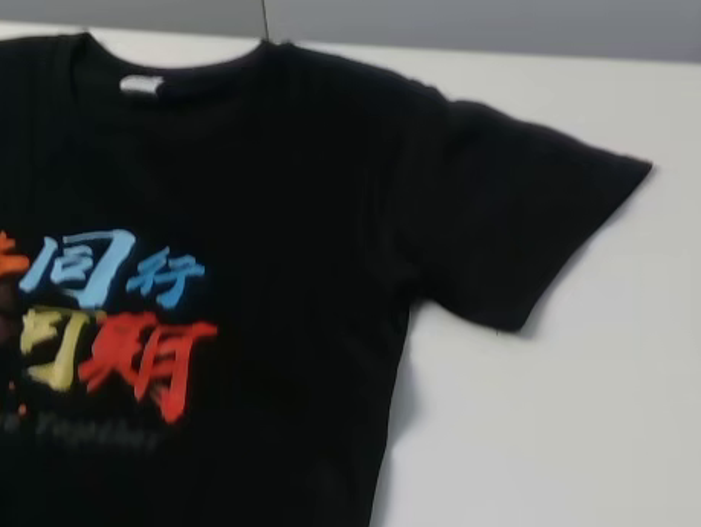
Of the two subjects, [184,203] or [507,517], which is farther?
[184,203]

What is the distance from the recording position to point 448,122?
2.022 feet

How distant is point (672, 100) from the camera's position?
0.631m

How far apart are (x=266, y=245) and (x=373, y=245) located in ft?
0.211

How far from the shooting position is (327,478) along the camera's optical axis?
0.442 meters

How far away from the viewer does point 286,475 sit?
0.444 meters

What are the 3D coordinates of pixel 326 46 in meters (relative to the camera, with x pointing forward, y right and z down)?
(0.741, -0.020, -0.175)

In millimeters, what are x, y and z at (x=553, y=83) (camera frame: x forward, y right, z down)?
(652, 143, -127)

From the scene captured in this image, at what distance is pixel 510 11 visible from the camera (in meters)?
0.756

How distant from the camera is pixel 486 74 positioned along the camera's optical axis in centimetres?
66.4

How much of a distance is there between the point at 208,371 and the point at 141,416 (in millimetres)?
41

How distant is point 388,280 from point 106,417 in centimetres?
17.1

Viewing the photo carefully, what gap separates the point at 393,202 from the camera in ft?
1.874

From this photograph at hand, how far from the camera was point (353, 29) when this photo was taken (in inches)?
31.43

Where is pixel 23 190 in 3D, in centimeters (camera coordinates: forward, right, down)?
(59.8, -21.3, -4.8)

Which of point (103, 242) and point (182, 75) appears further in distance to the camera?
point (182, 75)

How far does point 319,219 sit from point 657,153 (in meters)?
0.221

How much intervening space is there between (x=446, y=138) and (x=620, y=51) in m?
0.241

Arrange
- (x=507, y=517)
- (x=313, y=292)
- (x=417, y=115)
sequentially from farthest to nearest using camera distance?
1. (x=417, y=115)
2. (x=313, y=292)
3. (x=507, y=517)

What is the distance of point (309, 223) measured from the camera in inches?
22.17

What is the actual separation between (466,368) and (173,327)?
162 mm

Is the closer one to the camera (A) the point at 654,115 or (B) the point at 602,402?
(B) the point at 602,402

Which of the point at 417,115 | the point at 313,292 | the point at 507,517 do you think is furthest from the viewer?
the point at 417,115
